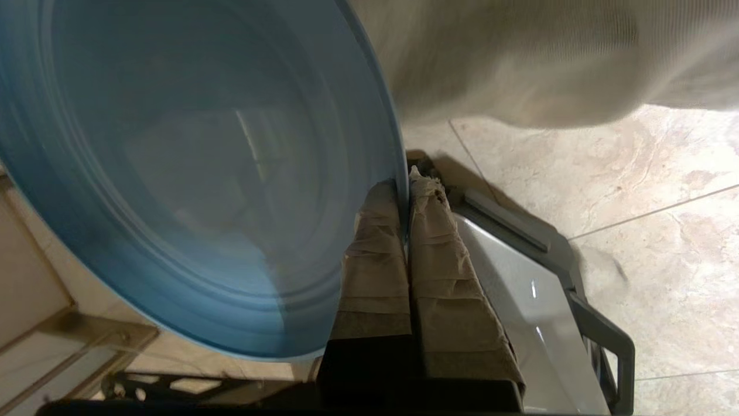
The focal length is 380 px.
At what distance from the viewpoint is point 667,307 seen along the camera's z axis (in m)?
0.616

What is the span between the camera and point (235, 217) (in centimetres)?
20.0

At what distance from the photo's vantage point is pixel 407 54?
16.9 cm

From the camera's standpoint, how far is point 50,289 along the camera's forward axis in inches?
56.33

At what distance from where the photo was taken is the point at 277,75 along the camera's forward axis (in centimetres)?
15.2

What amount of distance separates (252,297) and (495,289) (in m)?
0.340

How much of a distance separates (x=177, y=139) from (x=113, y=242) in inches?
2.52

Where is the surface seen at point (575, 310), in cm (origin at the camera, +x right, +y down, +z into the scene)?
(25.1, 12.4, 45.0)

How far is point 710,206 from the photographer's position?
53.0 cm

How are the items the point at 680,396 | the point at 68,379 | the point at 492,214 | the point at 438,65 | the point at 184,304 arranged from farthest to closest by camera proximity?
1. the point at 68,379
2. the point at 680,396
3. the point at 492,214
4. the point at 184,304
5. the point at 438,65

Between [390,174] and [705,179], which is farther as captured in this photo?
[705,179]

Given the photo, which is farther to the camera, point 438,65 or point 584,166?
point 584,166

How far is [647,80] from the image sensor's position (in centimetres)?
14.4

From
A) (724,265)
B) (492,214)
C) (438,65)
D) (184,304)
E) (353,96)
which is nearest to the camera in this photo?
(353,96)

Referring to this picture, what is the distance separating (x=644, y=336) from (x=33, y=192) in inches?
33.03

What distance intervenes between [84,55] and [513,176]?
58.7 cm

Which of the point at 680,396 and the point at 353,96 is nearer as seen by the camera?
the point at 353,96

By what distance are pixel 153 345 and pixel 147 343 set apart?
0.97 inches

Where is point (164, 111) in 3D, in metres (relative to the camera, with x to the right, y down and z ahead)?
(-0.098, -0.047, 0.180)

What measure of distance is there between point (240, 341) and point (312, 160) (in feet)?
0.329

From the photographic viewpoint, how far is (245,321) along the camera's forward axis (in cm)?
19.6

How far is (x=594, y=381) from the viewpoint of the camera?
0.473m

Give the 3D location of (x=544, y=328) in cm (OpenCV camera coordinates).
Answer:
(21.8, 14.9, 46.1)
